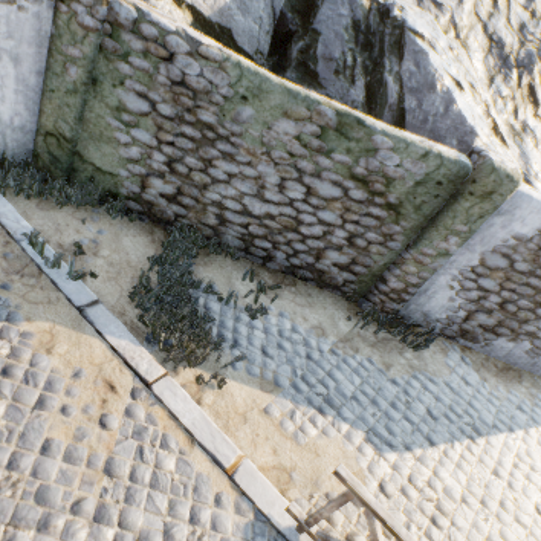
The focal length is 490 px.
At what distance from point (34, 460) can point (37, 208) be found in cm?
417

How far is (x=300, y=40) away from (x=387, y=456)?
7.61 metres

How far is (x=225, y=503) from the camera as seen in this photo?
5363mm

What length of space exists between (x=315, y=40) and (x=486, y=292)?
5571mm

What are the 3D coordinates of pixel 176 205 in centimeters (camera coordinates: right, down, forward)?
(-164, -108, 824)

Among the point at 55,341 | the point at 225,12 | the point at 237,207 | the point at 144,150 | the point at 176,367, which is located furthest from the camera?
the point at 225,12

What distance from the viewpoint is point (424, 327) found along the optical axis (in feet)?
32.4

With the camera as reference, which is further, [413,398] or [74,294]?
[413,398]

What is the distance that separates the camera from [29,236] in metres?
6.45

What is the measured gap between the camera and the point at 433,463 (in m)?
7.39

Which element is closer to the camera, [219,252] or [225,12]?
[219,252]

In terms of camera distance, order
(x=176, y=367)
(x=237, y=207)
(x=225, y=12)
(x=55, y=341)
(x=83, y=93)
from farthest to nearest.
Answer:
(x=225, y=12), (x=237, y=207), (x=83, y=93), (x=176, y=367), (x=55, y=341)

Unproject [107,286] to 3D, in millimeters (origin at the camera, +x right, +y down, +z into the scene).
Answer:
(-2399, 245, 6875)

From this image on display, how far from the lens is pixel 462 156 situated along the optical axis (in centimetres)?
799

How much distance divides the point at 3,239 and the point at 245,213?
12.5ft

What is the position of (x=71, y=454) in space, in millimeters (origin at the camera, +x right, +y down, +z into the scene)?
(-2159, 1992, 4892)

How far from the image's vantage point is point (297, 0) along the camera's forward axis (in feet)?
34.6

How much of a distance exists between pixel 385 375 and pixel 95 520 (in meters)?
5.32

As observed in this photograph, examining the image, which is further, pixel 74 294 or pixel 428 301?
pixel 428 301

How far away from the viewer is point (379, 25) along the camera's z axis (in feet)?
32.4

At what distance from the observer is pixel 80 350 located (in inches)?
231

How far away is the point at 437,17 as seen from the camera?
512 inches

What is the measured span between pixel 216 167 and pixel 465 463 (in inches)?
234
